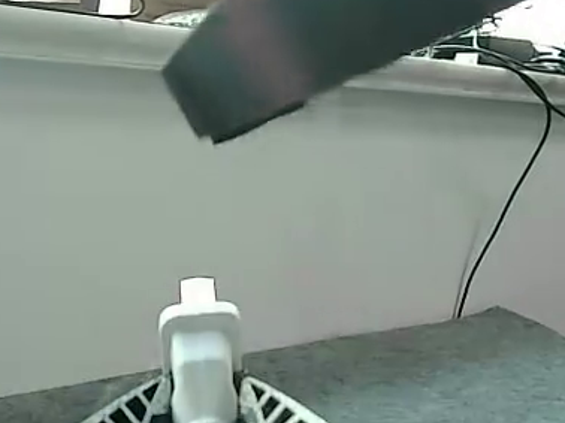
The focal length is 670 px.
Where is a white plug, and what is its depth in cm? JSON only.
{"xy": [201, 325], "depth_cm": 14.1}
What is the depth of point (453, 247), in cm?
68.8
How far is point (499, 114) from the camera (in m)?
0.654
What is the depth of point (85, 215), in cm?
49.3
